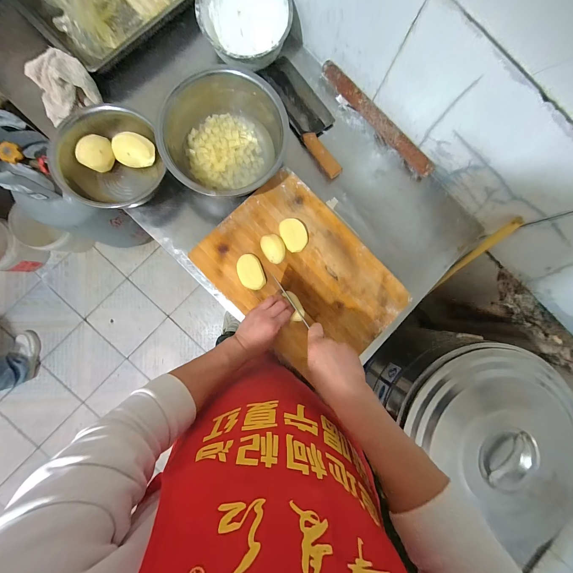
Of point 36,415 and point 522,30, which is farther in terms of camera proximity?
point 36,415

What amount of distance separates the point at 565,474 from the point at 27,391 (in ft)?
6.88

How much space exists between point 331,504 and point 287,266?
414 millimetres

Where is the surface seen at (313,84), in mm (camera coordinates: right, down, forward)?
(66, -500, 605)

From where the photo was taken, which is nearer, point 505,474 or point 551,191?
point 551,191

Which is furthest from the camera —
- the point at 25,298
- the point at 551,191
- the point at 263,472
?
the point at 25,298

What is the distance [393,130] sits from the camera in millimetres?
577

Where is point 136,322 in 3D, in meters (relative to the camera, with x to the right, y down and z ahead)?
(-0.803, 0.194, 1.309)

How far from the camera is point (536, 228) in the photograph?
53.4cm

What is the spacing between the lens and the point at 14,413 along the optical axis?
1273 mm

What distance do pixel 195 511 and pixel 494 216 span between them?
0.75 meters

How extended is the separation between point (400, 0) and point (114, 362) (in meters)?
1.65

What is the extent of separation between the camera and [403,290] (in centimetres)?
56.9

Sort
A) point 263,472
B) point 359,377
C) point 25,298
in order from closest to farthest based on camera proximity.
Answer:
1. point 263,472
2. point 359,377
3. point 25,298

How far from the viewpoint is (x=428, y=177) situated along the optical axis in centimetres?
60.5

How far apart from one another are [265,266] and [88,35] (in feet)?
2.11

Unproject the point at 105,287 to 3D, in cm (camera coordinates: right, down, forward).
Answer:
(-97.4, 0.3, 131.1)

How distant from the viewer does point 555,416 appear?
0.57 m

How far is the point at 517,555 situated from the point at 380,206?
0.99m

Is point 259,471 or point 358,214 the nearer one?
point 259,471

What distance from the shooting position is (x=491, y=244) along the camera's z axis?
58.7 cm

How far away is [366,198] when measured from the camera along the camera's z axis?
609 millimetres

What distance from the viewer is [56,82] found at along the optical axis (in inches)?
19.22
